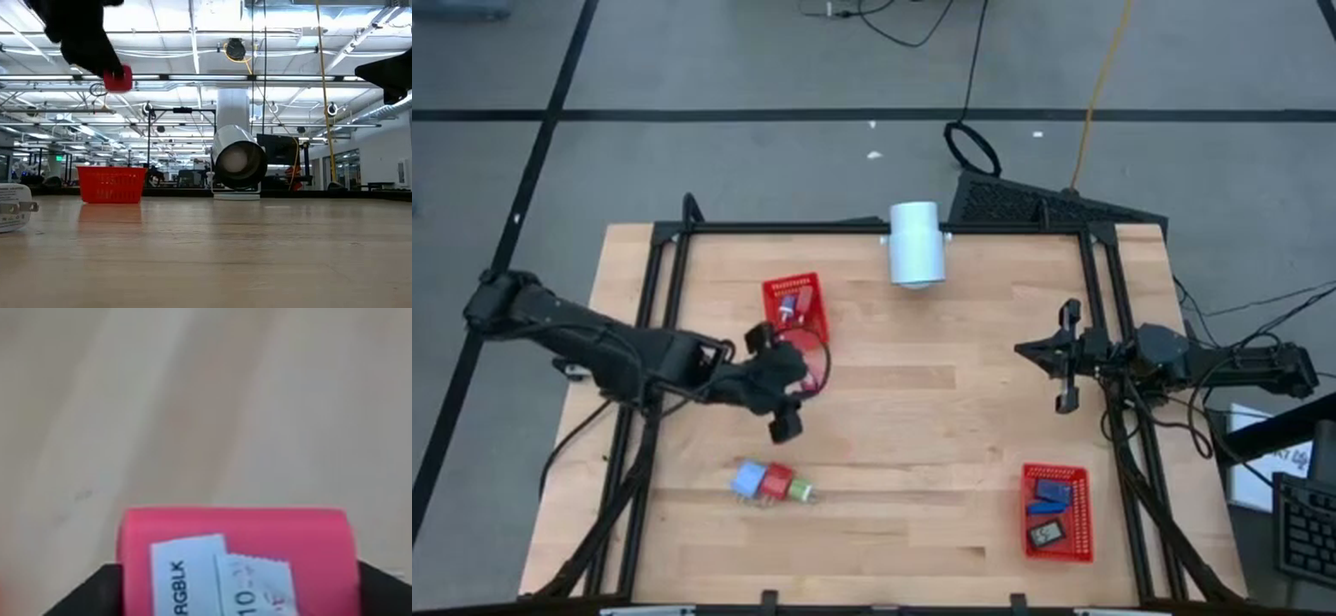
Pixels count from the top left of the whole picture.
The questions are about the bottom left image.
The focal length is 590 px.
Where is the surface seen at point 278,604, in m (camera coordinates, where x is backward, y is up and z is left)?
(-0.092, -0.022, -0.011)

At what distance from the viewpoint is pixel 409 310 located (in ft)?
1.086

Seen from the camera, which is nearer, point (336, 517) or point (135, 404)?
point (336, 517)

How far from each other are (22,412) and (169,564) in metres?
0.243

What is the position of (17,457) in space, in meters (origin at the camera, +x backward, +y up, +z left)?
(-0.303, 0.002, 0.099)

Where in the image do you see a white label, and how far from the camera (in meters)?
(234,604), 0.092 meters

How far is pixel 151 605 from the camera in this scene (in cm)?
9.1

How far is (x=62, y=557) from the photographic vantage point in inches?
11.01

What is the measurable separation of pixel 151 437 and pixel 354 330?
0.126m

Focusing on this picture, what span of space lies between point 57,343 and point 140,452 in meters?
0.086

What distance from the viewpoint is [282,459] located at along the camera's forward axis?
297 mm

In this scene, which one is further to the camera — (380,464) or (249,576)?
(380,464)

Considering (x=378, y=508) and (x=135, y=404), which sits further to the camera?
(x=135, y=404)

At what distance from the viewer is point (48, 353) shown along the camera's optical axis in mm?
329

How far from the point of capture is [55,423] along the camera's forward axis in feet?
1.018

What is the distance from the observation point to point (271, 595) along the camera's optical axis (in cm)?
9.3

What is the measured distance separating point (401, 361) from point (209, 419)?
0.107 meters

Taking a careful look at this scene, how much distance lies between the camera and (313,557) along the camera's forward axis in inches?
3.79
